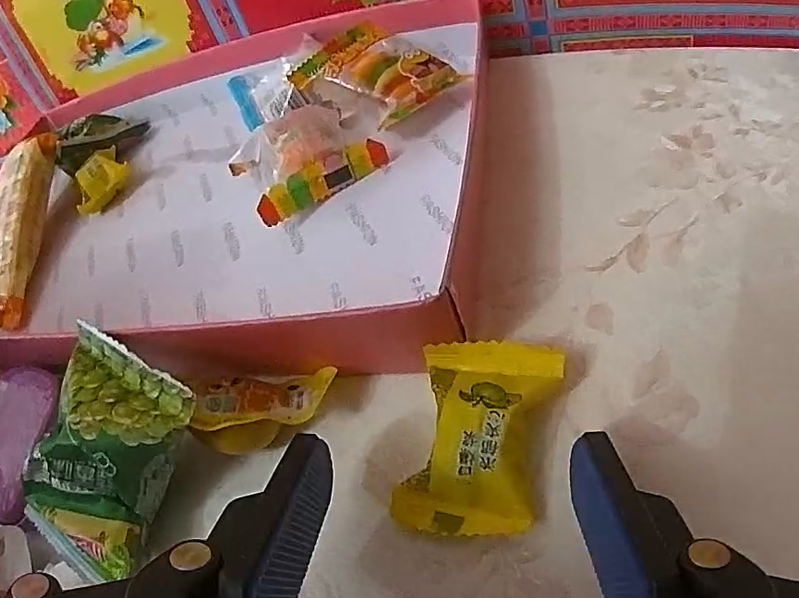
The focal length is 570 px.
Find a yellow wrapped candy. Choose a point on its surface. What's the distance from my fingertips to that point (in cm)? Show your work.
Where the fingertips would meet: at (459, 455), depth: about 12.9 cm
Yellow wrapped candy: at (475, 440), depth: about 11.8 cm
Forward = object depth - fingertip depth = 11.8 - 12.9 = -1.1 cm
Right of the fingertips: about 0.3 cm
Down from the fingertips: about -0.6 cm
Distance = sqrt(forward^2 + right^2 + down^2) = sqrt((-1.1)^2 + 0.3^2 + (-0.6)^2) = 1.3 cm
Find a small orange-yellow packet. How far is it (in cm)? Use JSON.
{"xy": [260, 400], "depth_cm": 13.6}
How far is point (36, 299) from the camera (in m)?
0.209
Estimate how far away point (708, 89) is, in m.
0.198
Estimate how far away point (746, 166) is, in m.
0.167
